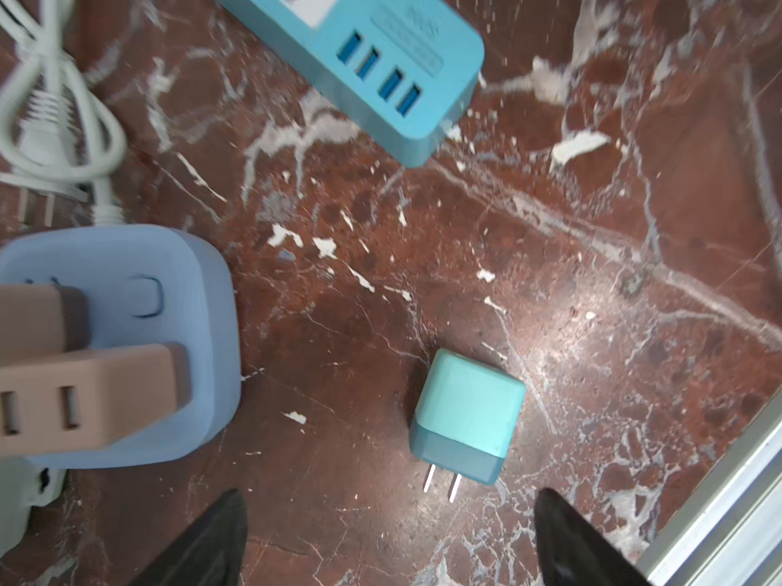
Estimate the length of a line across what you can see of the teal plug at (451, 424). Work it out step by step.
Real size ≈ 4.4 cm
Edges: (414, 411), (510, 446)
Size in the image = sqrt((510 - 414)^2 + (446 - 411)^2) = 102 px
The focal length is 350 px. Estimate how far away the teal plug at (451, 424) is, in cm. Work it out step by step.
Distance from the camera = focal length * real size / size in the image = 350 * 4.4 / 102 = 15.1 cm
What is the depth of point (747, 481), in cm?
17.6
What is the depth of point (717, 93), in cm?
17.0
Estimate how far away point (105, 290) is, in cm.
15.0
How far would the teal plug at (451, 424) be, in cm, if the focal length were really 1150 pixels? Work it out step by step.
Distance from the camera = focal length * real size / size in the image = 1150 * 4.4 / 102 = 49.6 cm
